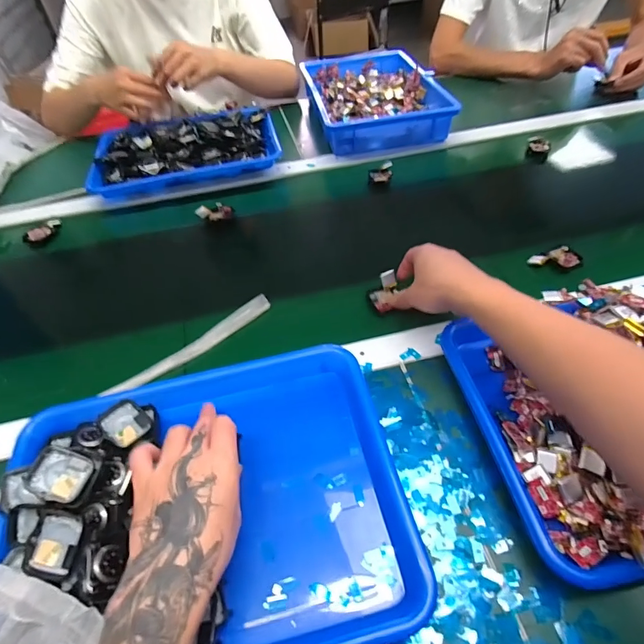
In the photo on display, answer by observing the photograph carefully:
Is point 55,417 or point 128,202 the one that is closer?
point 55,417

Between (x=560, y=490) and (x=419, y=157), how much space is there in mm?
583

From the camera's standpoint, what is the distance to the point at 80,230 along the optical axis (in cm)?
66.7

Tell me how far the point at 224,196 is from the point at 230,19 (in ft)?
1.432

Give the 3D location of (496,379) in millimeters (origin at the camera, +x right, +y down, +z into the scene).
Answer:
(175, 58, 404)

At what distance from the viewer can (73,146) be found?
83.5cm

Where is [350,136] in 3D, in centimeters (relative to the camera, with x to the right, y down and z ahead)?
(5.0, -32.5, 70.5)

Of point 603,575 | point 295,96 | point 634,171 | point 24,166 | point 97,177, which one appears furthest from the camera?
point 634,171

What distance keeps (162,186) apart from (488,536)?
67.2 cm

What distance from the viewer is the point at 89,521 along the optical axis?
32.2 cm

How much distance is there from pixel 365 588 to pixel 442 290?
0.854ft

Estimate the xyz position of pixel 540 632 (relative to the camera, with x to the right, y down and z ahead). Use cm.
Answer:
(15.8, 22.4, 29.1)

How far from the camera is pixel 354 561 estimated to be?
322 millimetres

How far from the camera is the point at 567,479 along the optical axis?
0.312m

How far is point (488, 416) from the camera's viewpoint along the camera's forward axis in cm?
36.4

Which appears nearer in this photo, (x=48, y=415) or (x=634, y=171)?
(x=48, y=415)

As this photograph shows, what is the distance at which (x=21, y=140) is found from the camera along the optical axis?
2.533ft

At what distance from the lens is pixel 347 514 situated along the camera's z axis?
34.5 centimetres

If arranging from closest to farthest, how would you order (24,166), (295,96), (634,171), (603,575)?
(603,575) < (24,166) < (295,96) < (634,171)

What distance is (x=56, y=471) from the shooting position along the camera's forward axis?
0.335 meters

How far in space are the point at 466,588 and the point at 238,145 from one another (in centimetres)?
69.7

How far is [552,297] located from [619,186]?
3.433 ft

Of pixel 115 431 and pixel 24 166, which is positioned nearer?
pixel 115 431
